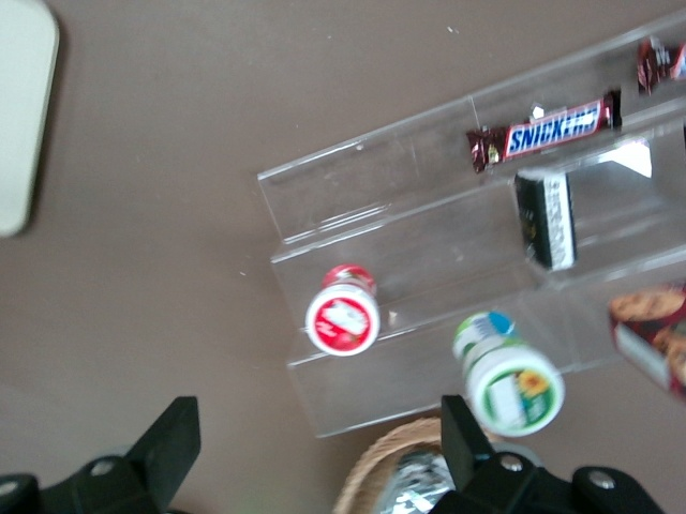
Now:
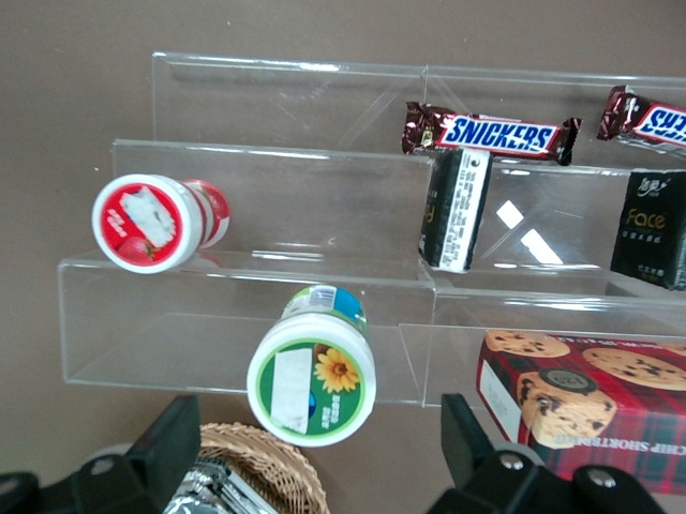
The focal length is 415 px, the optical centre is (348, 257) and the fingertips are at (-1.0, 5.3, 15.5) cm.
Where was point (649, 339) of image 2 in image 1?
out of view
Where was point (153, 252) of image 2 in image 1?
[357, 338]
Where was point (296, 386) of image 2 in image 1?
[507, 401]
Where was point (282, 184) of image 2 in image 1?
[402, 244]
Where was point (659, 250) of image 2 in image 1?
out of view
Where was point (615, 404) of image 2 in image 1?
out of view
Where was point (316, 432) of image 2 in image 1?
[530, 423]
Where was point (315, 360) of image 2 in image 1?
[515, 382]
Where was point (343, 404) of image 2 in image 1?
[542, 401]
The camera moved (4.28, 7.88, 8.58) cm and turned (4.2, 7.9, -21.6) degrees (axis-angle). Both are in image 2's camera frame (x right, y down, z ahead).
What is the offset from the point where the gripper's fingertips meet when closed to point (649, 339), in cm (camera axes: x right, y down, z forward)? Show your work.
Same point in image 1: out of view, so can't triangulate
Depth ≈ 25.3 cm
Right of the camera ≈ 18.6 cm
Down from the camera ≈ 5.1 cm
From the fingertips = (right, down, depth) - fingertips = (18.6, 5.1, 25.3) - (-1.0, 5.3, 15.5) = (19.6, -0.2, 9.8) cm
Is that point where the fingertips would close? no
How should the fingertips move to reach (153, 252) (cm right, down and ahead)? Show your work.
Same point in image 1: (357, 338)
Lens distortion: small
Corrected for the turn = (357, 338) rotated by (-4.2, -7.9, 21.6) degrees = (263, 357)
Disparity in x = 263 - 153 = 110 px
Pixels from centre = 263 - 348 = -85 px
Depth = (focal length · move right - pixels from centre · move ahead) / disparity = (415 · 4.28 - (-85) · 8.58) / 110 = (1776.2 - (-729.3)) / 110 = 2505.5 / 110 = 22.8 cm
Right of the camera = (x - centre x) · depth / focal length = (153 - 348) · 22.8 / 415 = -10.7 cm
Down from the camera = (y - centre y) · depth / focal length = (252 - 257) · 22.8 / 415 = -0.3 cm
From the fingertips = (right, down, depth) - fingertips = (-10.7, -0.3, 22.8) - (-1.0, 5.3, 15.5) = (-9.7, -5.6, 7.3) cm
Is that point where the fingertips would close? no
